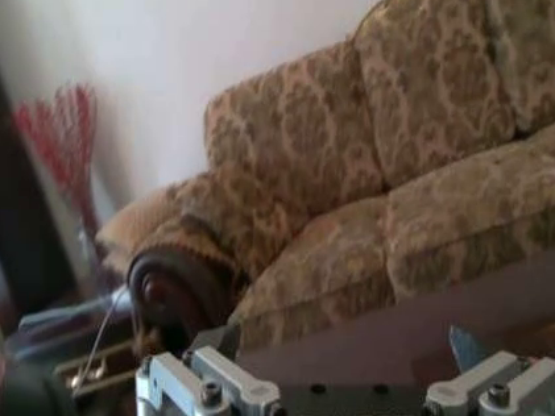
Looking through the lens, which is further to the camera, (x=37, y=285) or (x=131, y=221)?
(x=37, y=285)

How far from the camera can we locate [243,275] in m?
1.481

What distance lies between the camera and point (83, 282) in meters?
2.314

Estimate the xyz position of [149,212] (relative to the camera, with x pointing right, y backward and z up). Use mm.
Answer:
(-562, -1969, -14)

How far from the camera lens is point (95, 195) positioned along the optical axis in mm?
2529

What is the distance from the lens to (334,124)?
1784 mm

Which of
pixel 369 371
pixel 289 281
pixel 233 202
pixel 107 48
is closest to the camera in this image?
pixel 369 371

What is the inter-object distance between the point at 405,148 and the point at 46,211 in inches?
81.06

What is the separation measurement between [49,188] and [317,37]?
1.696 metres

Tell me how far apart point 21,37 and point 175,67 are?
2.945 ft

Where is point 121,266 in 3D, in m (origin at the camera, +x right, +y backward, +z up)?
(-0.691, -2.002, -0.196)

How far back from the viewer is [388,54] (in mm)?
1716

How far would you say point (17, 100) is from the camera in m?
2.527

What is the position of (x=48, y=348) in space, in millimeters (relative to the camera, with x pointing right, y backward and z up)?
(-875, -1740, -403)

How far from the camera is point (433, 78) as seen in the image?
1.656 m

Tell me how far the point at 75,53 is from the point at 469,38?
198.3cm

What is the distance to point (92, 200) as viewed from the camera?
2.387m

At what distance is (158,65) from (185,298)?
1180 millimetres

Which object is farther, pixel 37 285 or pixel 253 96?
pixel 37 285

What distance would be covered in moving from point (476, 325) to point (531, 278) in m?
0.138

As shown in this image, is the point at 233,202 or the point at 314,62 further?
the point at 314,62

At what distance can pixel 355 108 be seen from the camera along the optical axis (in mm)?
1768

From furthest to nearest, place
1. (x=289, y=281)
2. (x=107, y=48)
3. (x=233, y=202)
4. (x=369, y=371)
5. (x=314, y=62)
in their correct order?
(x=107, y=48)
(x=314, y=62)
(x=233, y=202)
(x=289, y=281)
(x=369, y=371)
